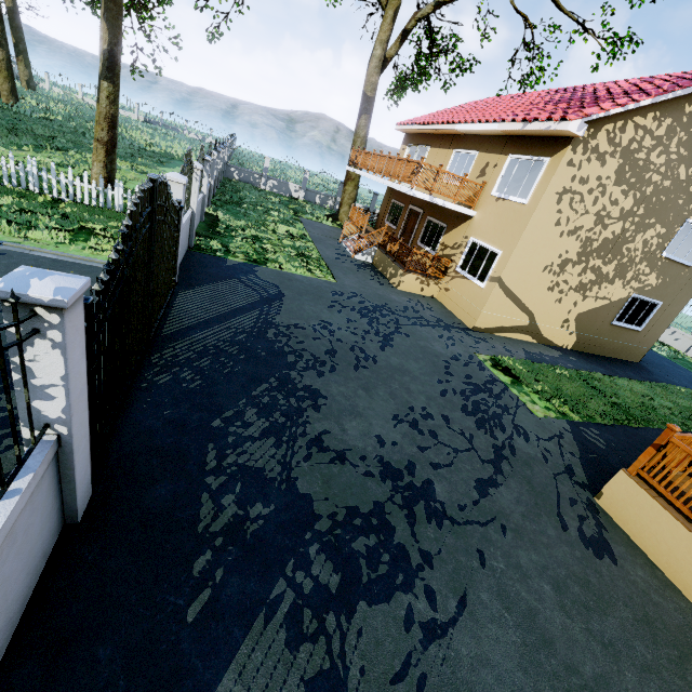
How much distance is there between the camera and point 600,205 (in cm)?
1152

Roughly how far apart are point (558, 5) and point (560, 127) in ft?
57.5

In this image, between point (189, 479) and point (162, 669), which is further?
point (189, 479)

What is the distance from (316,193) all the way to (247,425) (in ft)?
92.6

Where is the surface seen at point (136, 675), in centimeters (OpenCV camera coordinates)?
(-163, 257, 270)

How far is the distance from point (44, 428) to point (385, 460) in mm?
4320

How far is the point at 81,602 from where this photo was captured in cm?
297

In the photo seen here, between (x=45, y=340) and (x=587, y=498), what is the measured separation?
8117mm

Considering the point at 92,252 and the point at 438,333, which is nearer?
the point at 92,252

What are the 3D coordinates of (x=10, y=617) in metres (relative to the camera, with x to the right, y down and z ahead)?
(-2.53, 2.05, 2.60)

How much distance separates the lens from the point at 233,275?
10.5 metres

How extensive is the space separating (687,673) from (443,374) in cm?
598

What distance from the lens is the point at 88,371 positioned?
3.37m

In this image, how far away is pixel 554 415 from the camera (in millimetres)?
8898

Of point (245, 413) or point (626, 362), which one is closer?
point (245, 413)

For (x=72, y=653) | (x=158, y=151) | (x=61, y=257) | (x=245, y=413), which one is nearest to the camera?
(x=72, y=653)

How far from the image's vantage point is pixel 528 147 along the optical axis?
11.7 m

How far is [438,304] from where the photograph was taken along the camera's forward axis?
48.1 feet

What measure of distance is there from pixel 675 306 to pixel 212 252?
1917 centimetres

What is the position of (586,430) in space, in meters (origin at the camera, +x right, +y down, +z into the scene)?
(6.02, 2.13, 8.66)

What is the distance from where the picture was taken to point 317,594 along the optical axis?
359 cm

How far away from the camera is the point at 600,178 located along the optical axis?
11.0 meters

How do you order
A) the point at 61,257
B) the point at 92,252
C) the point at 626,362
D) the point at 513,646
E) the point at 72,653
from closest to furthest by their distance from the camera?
the point at 72,653 → the point at 513,646 → the point at 61,257 → the point at 92,252 → the point at 626,362
